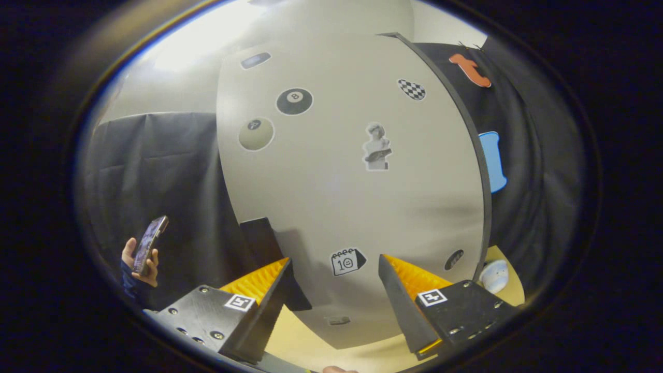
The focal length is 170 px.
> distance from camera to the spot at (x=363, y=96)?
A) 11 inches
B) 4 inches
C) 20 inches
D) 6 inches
D) 6 inches
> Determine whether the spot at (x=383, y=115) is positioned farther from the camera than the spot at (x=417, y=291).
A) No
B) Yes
B) Yes
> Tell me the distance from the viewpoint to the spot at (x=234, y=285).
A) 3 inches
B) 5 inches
A) 3 inches
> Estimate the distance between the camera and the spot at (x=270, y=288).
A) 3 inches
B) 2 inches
A) 3 inches
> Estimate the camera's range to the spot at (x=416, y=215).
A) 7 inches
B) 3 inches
A) 7 inches
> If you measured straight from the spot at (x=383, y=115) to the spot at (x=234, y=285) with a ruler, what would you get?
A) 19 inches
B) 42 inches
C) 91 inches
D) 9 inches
D) 9 inches
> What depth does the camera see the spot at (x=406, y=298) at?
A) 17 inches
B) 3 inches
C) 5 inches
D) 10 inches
B) 3 inches
